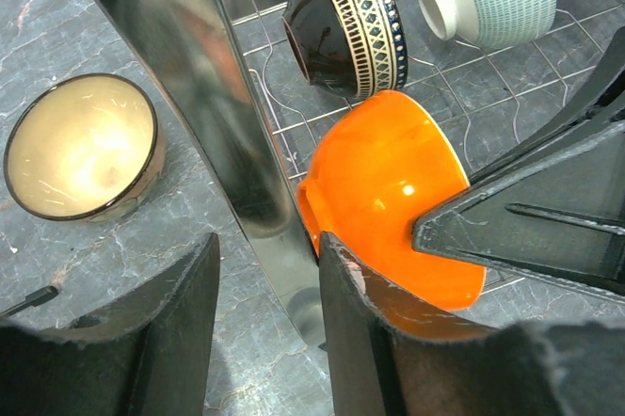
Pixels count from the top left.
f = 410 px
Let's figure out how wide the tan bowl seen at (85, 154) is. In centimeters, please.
I'd say 13.4 centimeters.
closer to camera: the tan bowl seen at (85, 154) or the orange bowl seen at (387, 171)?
The orange bowl is closer to the camera.
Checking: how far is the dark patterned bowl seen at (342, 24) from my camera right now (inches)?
About 9.8 inches from the camera.
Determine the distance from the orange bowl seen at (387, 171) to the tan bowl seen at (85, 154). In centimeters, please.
I'd say 29.4 centimeters.
